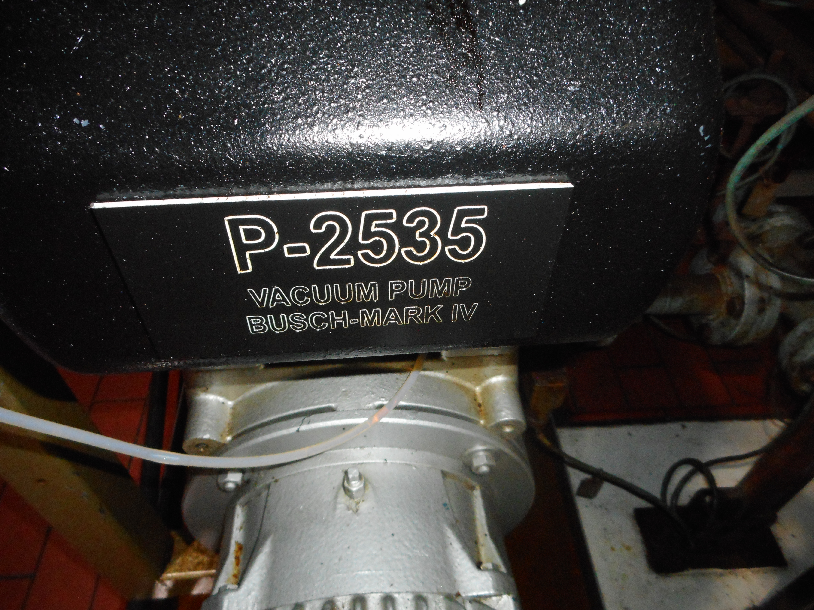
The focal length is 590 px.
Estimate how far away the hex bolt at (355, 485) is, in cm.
39.7
